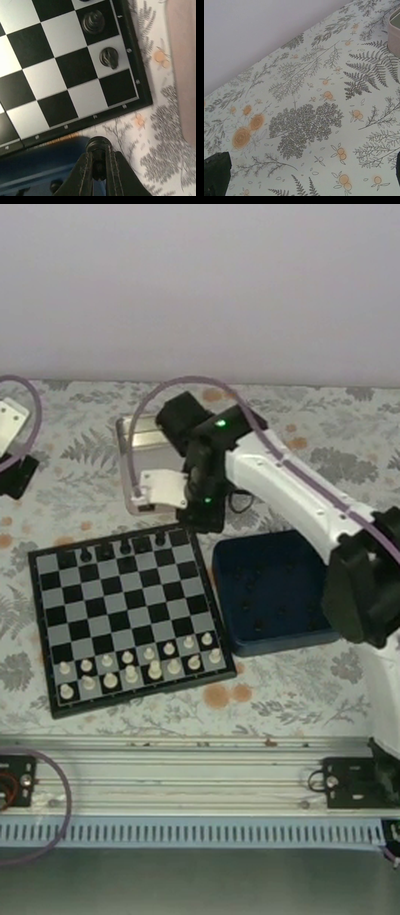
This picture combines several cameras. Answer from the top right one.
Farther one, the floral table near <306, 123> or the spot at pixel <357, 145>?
The floral table near <306, 123>.
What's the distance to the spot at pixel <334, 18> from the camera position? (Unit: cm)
36.8 cm.
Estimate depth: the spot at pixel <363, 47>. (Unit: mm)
309 mm.
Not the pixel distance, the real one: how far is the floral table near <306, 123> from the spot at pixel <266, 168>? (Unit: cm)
9.7 cm.
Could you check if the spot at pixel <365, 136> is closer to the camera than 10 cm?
Nope.
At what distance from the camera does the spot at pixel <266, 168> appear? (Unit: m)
0.284 m.
